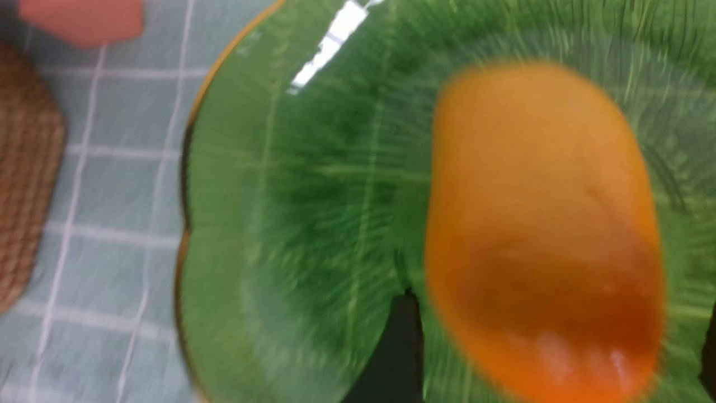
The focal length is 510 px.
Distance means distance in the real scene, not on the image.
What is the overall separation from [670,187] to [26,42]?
0.319 metres

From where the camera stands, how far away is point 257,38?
7.97 inches

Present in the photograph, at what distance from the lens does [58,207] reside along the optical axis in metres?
0.252

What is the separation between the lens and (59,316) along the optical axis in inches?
9.51

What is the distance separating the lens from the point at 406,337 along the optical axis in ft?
0.329

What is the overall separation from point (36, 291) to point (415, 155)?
19.4 cm

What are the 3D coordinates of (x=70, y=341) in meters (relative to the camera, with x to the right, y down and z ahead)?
(-0.136, 0.063, 0.238)

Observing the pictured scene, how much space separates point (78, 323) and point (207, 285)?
0.268ft

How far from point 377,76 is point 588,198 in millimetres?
104

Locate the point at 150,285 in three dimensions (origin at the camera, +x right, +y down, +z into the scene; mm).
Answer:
(-97, 36, 233)

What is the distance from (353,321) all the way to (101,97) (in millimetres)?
173

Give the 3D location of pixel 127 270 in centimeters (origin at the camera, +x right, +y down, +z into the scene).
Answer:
(-10.9, 3.0, 23.7)

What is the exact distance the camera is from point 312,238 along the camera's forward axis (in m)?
0.214

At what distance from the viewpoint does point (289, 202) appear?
21.6 cm

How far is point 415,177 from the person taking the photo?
0.683 feet

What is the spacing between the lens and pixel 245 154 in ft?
0.694

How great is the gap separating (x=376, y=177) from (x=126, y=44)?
0.500ft

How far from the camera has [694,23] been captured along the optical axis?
173mm
